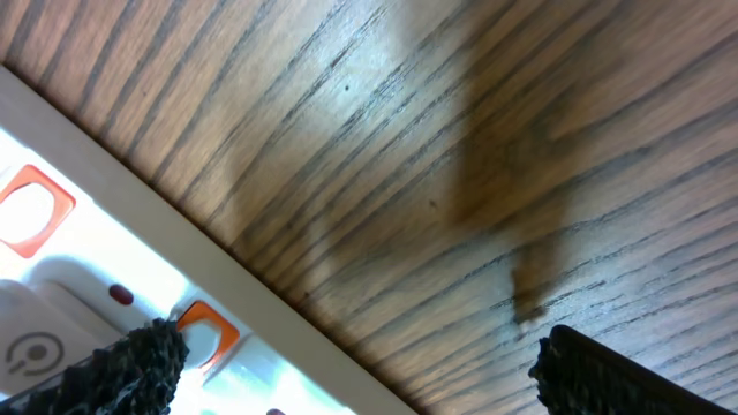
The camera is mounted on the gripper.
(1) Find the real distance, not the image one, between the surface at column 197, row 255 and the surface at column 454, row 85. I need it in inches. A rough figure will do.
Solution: The actual distance between the surface at column 197, row 255 and the surface at column 454, row 85 is close to 3 in.
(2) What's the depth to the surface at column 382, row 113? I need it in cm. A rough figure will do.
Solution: Along the camera's viewing axis, the surface at column 382, row 113 is 9 cm out.
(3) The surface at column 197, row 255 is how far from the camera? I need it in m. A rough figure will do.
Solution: The surface at column 197, row 255 appears at a camera distance of 0.11 m.
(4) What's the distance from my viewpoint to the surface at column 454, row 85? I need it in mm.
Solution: From the lens, the surface at column 454, row 85 is about 84 mm away.
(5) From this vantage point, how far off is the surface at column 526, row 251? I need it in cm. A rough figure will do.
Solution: The distance between the lens and the surface at column 526, row 251 is 10 cm.
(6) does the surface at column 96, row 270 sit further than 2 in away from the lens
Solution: Yep.
